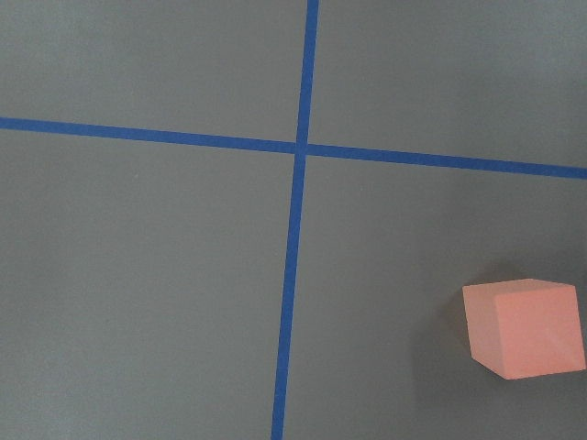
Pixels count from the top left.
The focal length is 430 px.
[INFO] camera-to-spot at <135, 249> distance: 36 cm.
[INFO] dist the spot at <546, 359> to the spot at <450, 221>: 13 cm.
[INFO] camera depth of the spot at <478, 173>: 37 cm.
[INFO] camera-to-spot at <450, 221> distance: 37 cm.
